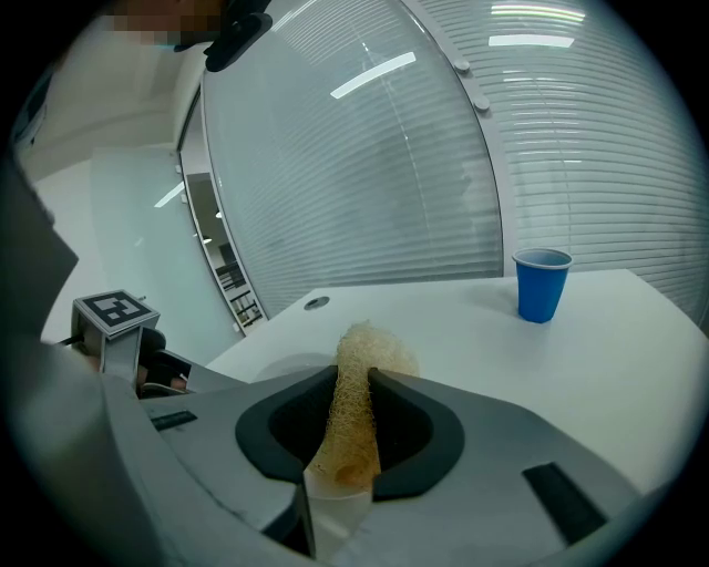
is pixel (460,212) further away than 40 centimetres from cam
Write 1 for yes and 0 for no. 0
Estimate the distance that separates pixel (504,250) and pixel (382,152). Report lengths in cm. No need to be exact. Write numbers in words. Thirty-three centimetres
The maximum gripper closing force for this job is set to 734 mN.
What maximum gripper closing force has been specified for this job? 734 mN
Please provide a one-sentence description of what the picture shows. A gripper holds a tan, fibrous object above a white table on which a cup stands, with glass panels and window blinds in the background.
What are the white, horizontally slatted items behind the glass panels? Window blinds
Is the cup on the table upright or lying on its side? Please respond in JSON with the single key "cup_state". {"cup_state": "upright"}
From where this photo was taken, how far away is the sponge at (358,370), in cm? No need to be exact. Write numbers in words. Ten centimetres
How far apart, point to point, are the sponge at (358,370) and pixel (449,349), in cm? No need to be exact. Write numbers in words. Twelve centimetres
